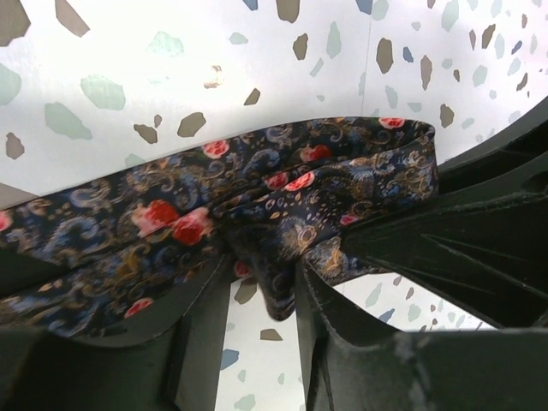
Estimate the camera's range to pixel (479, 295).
5.3 inches.
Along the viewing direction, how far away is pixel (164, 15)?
5.1 inches.
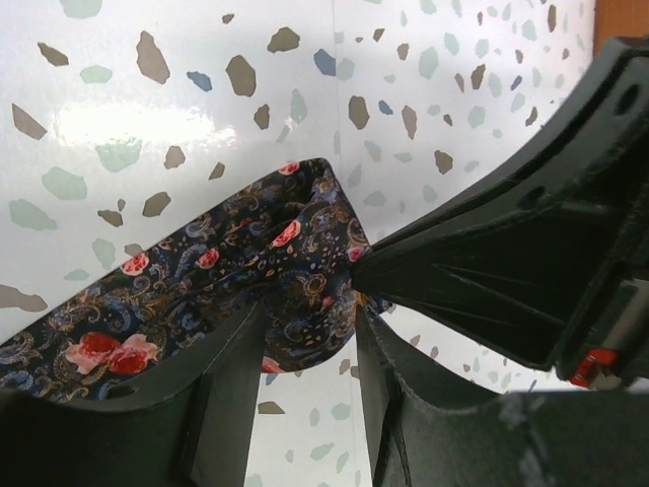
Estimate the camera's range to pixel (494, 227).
4.9 inches.
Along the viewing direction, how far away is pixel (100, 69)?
6.3 inches.
